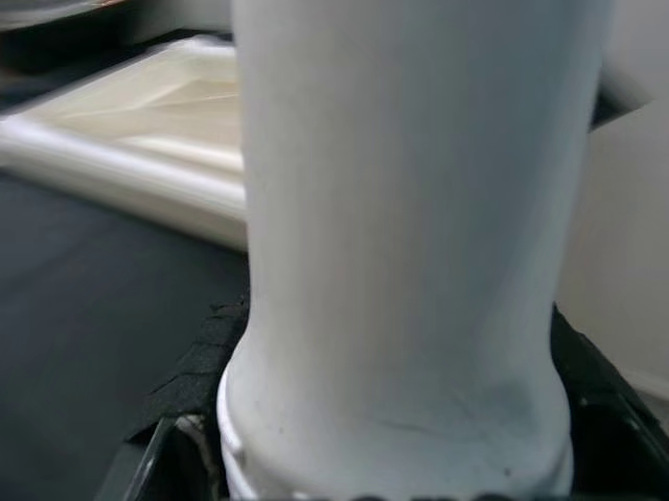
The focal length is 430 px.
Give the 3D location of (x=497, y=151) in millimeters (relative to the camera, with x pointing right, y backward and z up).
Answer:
(20, -54, 13)

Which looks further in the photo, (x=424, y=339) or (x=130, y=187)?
(x=130, y=187)

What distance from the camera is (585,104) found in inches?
2.29

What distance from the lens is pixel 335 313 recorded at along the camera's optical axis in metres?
0.061

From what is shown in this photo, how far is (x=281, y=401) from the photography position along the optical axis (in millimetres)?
60

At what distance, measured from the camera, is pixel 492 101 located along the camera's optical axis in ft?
0.171

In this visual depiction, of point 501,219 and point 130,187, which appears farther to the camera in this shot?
point 130,187

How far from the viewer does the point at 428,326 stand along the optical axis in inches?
2.40

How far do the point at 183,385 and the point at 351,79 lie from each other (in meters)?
0.052

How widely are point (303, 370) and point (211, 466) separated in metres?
0.020

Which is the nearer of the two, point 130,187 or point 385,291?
point 385,291

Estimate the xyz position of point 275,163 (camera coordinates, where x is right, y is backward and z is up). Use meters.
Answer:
(-0.009, -0.059, 0.012)

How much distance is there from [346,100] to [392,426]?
4.5cm

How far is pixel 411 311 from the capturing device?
0.060 metres

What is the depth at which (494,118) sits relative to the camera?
0.173ft

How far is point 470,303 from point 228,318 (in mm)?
46

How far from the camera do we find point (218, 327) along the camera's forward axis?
8.1 centimetres

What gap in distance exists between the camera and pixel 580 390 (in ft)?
0.218

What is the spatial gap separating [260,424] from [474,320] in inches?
1.33

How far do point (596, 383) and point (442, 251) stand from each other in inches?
1.36

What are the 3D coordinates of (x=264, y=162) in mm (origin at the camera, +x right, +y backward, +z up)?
(-11, -61, 13)
